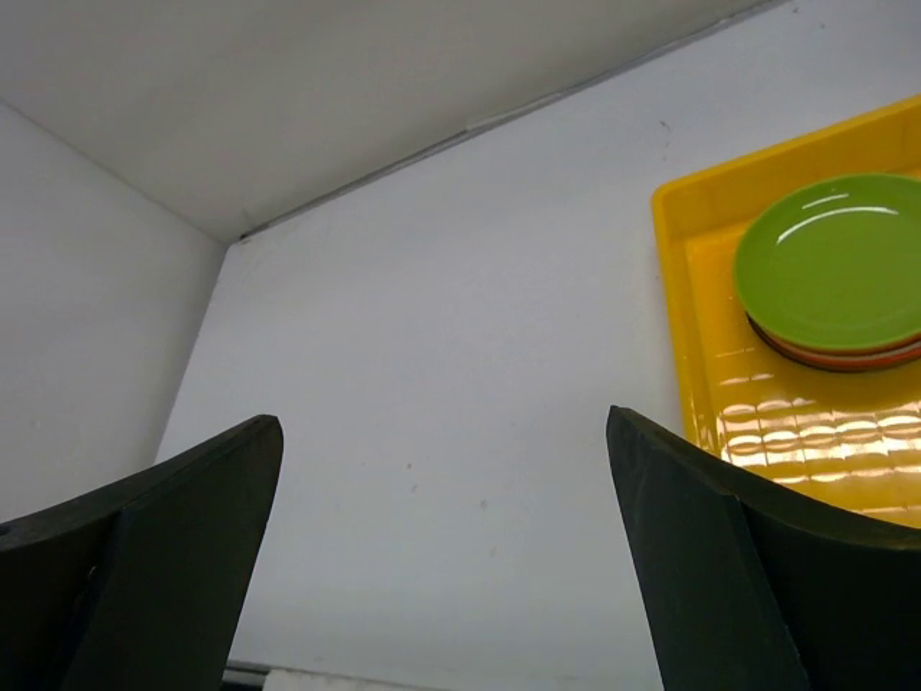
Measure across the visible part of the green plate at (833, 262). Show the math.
Physical span ≈ 14.8 cm
Edge pixels: (826, 180), (826, 370)
Span in pixels = 370 - 180 = 190 px
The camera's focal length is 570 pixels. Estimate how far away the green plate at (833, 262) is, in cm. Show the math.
Distance = focal length × physical span / span in pixels = 570 × 14.8 / 190 = 44.4 cm
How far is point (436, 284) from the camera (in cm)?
72.8
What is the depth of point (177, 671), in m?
0.10
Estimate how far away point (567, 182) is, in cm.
68.2
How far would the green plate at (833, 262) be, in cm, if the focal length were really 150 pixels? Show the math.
Distance = focal length × physical span / span in pixels = 150 × 14.8 / 190 = 11.7 cm
